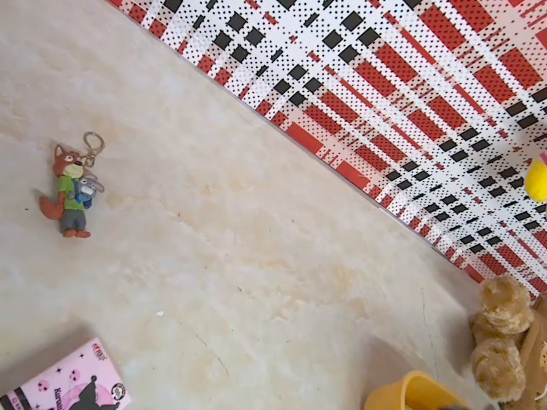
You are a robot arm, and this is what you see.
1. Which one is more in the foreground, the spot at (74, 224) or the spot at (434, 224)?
spot at (74, 224)
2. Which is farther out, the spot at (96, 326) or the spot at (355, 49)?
spot at (355, 49)
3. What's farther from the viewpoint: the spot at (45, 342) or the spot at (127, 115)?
spot at (127, 115)
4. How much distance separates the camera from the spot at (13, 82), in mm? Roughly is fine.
368
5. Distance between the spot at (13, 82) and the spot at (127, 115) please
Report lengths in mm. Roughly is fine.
113
